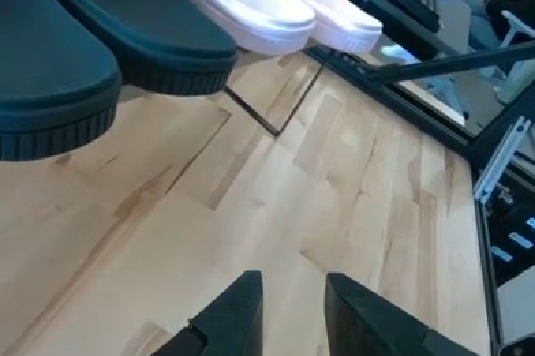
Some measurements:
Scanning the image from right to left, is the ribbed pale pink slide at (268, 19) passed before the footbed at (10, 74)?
yes
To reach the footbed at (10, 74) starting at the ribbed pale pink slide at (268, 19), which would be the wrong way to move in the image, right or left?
right
